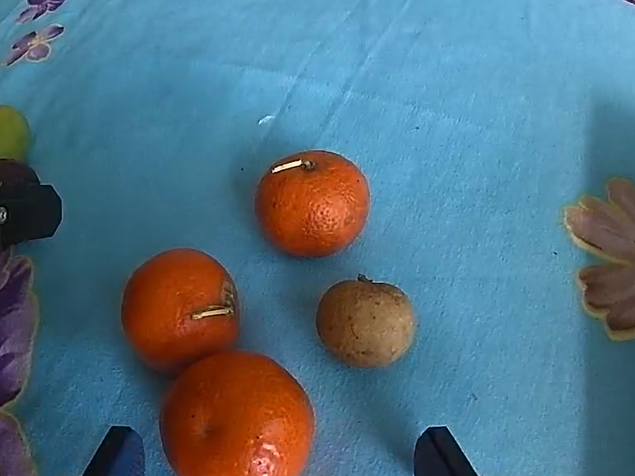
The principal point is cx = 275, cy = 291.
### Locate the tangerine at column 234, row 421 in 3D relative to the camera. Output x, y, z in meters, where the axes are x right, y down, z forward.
(-0.009, 0.026, 0.113)

